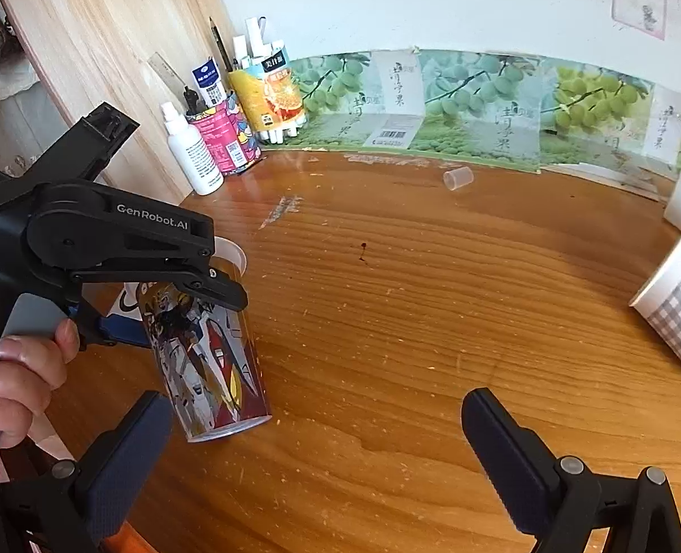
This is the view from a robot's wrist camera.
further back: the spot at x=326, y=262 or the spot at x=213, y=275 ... the spot at x=326, y=262
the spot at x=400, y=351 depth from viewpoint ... 22.9 cm
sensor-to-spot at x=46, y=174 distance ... 10.3 cm
